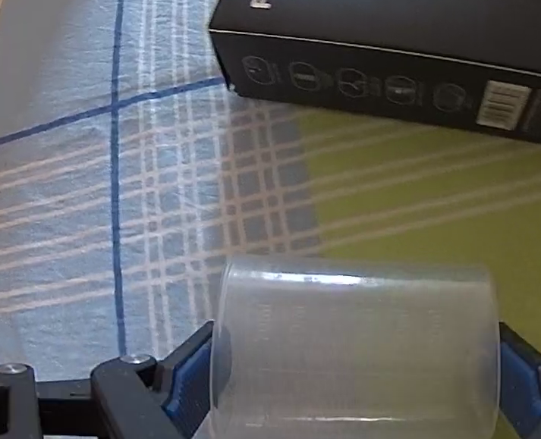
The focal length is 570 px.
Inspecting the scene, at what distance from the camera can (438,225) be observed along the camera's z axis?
0.579 ft

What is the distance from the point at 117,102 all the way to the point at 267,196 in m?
0.077

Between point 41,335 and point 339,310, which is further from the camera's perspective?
point 41,335

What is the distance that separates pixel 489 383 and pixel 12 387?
4.06 inches

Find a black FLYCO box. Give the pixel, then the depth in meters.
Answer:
[413, 17], 0.157 meters

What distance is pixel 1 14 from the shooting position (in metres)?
0.259

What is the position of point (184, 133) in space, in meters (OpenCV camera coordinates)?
(-0.032, -0.031, 0.208)

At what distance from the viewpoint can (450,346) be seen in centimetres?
12.7

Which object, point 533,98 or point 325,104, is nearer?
point 533,98

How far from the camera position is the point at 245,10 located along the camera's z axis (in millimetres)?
169

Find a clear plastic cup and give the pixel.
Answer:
[356,354]

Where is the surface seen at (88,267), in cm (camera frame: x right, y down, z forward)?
(-6.6, 1.7, 19.6)

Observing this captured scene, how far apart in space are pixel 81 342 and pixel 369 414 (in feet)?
0.348

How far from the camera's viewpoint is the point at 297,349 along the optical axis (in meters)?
0.131

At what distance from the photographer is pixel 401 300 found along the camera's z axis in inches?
5.23

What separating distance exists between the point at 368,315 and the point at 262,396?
0.032 m

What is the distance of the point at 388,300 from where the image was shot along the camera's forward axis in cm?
13.3

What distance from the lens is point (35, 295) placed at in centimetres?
19.6

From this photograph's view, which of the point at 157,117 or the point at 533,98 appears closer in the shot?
the point at 533,98
